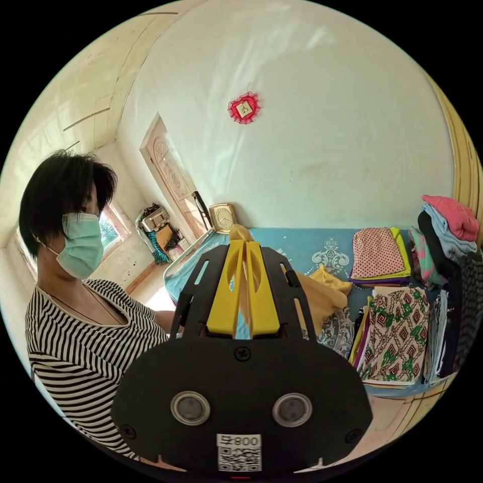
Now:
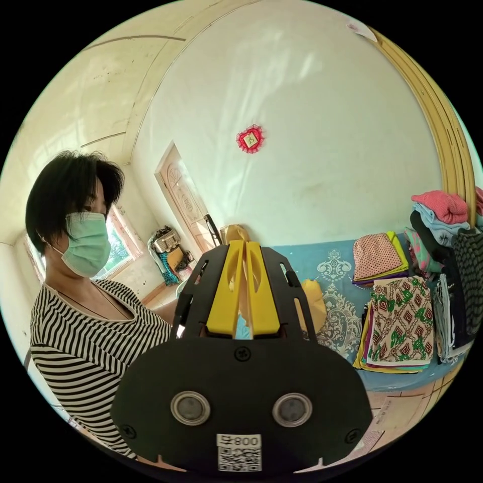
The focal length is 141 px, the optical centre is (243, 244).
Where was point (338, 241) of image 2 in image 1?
[337, 228]
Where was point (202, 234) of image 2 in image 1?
[191, 211]
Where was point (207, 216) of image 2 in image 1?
[195, 192]
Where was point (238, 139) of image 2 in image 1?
[230, 108]
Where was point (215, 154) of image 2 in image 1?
[203, 125]
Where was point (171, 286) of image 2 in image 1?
[161, 265]
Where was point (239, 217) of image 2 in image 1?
[230, 195]
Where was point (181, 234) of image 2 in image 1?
[170, 212]
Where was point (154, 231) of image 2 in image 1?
[141, 209]
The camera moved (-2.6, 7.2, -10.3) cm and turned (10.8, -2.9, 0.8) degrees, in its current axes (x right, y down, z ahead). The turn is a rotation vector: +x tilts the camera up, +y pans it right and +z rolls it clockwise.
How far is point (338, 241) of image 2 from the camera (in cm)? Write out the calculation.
Match in image 1: (337, 228)
Lens distortion: too large to triangulate
Depth ≈ 101.0 cm
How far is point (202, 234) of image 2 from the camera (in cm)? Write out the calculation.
Match in image 1: (191, 211)
Lens distortion: small
Without the rotation = (191, 211) rotated by (-10.8, 2.9, -0.8) degrees = (200, 239)
Shift in y = 239 − 234 = 5 px, too small to triangulate
Depth ≈ 227.3 cm
